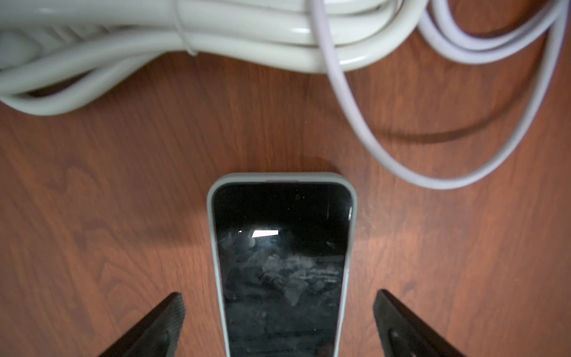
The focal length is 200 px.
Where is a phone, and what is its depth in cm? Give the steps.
Pixel: (282, 218)
Opposite edges: (214, 264), (349, 264)
Size in the image = 349 - 214 = 135 px
Physical size: about 7.5 cm
Distance = focal length * physical size / size in the image = 200 * 7.5 / 135 = 11.1 cm
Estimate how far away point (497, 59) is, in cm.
8.5
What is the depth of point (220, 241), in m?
0.106
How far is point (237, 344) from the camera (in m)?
0.130
